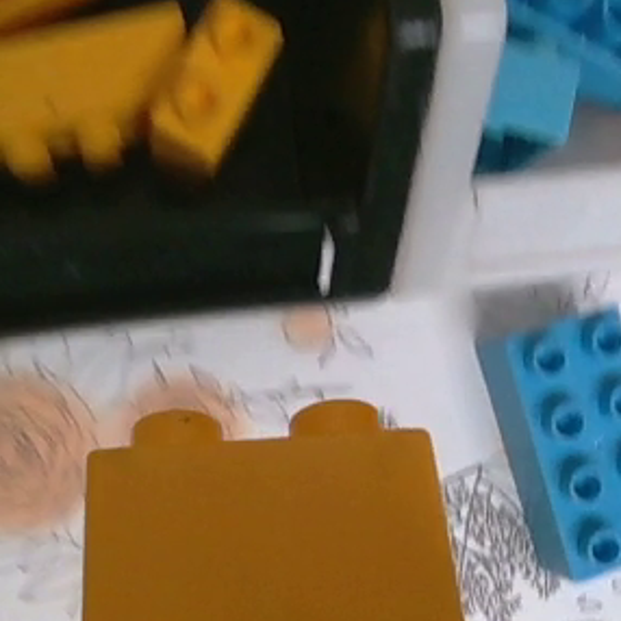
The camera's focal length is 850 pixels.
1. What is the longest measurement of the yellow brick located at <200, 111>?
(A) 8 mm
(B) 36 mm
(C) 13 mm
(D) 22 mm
B
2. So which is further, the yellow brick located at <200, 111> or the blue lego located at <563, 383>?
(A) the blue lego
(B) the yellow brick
A
